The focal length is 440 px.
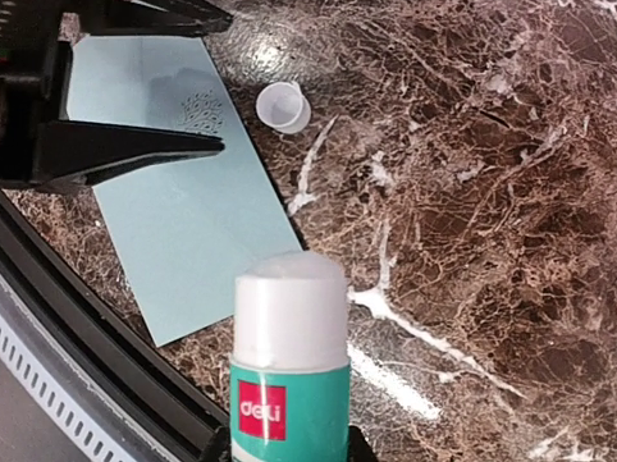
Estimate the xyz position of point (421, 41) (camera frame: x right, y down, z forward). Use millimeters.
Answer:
(62, -101, 216)

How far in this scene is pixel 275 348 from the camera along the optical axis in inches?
2.84

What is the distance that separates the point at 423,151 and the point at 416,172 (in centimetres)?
1.1

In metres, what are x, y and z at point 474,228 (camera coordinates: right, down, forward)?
(0.085, -0.001, 0.215)

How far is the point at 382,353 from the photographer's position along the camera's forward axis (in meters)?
0.229

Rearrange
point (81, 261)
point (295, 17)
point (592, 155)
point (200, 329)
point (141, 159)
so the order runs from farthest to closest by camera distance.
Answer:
point (81, 261) → point (200, 329) → point (295, 17) → point (592, 155) → point (141, 159)

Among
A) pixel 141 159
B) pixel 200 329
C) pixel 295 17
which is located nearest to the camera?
pixel 141 159

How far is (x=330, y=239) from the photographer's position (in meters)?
0.233

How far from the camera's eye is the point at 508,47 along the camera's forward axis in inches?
8.05

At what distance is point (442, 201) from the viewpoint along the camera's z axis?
218 millimetres

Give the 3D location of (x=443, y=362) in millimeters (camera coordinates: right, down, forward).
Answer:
(73, 70, 221)

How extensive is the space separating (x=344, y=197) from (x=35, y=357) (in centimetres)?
26.9

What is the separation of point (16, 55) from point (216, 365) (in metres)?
0.200

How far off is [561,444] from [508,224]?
13.4cm

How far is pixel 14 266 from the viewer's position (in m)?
0.300

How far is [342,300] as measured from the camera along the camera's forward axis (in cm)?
7.8

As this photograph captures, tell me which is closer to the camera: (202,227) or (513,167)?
(513,167)

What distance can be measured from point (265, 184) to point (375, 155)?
0.061 meters

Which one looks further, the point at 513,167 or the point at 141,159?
the point at 513,167

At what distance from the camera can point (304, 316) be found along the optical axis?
7.3 centimetres

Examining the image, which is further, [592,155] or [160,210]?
[160,210]

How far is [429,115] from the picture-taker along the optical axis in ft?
0.713

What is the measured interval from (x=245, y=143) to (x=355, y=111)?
63 mm
